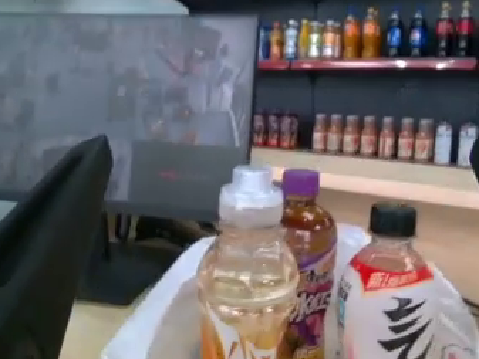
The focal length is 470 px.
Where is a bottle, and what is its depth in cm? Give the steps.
Location: (249, 266)
Edge pixels: (196, 283), (297, 283)
Apparent size = 297 - 196 = 101 px
Physical size ≈ 6.5 cm
Depth = focal length · physical size / apparent size = 470 · 6.5 / 101 = 30.2 cm
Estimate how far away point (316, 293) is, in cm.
38.3
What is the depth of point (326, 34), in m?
2.026
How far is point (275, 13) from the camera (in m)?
2.235
